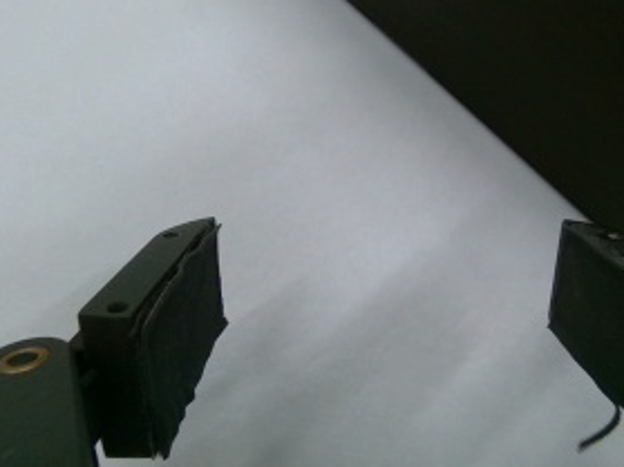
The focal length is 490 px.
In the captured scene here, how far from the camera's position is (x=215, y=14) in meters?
0.17

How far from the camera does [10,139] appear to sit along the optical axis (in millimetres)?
152

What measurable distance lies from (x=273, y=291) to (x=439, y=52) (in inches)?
3.58

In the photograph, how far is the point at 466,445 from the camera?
112 millimetres

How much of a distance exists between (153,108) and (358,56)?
0.07 metres

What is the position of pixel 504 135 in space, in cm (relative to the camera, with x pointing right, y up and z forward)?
(6.0, 3.1, 14.6)

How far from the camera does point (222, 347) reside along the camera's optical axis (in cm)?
12.3

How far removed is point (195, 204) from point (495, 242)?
86mm

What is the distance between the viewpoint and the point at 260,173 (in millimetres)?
145

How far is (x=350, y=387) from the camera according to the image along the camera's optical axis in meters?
0.12

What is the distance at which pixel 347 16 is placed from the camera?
6.89 inches

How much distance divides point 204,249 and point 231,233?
0.05 metres

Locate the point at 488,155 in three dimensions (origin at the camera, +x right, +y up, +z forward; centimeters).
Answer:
(5.5, 2.5, 14.8)

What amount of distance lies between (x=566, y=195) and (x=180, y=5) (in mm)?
148

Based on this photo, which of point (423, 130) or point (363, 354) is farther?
point (423, 130)

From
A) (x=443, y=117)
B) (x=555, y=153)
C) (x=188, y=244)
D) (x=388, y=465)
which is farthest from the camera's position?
(x=443, y=117)

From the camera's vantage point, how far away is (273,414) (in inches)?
4.57

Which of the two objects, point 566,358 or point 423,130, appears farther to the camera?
point 423,130

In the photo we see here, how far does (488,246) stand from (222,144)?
8.5 cm

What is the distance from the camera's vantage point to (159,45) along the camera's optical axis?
169 mm

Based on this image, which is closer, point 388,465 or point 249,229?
point 388,465

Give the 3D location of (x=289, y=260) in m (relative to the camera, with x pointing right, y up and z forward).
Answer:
(-0.006, -0.007, 0.133)

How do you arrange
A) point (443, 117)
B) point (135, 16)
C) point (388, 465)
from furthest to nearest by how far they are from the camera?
point (135, 16), point (443, 117), point (388, 465)
